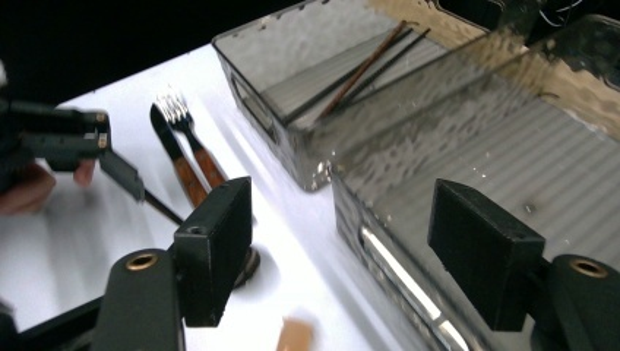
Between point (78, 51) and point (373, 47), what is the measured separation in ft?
1.283

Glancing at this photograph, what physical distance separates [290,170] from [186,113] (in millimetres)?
156

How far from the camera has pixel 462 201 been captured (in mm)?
84

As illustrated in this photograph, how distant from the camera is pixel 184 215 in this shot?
0.271 meters

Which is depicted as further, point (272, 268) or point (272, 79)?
point (272, 79)

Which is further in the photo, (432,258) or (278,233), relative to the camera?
(278,233)

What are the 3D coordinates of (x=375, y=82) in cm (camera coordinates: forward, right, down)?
(34.4, 7.1, -10.0)

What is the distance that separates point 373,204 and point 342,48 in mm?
215

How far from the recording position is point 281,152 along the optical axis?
26.7 centimetres

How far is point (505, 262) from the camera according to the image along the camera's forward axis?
69mm

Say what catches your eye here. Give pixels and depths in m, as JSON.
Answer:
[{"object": "fork", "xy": [189, 135], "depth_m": 0.324}, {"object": "shiny strip", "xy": [401, 274], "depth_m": 0.169}, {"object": "knife", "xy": [171, 154], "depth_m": 0.309}]

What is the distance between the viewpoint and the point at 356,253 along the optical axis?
0.228m

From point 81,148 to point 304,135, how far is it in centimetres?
15.5

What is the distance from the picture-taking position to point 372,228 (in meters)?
0.172

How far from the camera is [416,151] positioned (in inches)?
9.60

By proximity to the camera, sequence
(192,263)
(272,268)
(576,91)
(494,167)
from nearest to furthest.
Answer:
(192,263)
(272,268)
(494,167)
(576,91)

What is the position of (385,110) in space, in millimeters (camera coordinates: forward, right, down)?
(245, 58, -50)

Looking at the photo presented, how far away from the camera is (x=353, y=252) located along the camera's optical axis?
0.756 feet
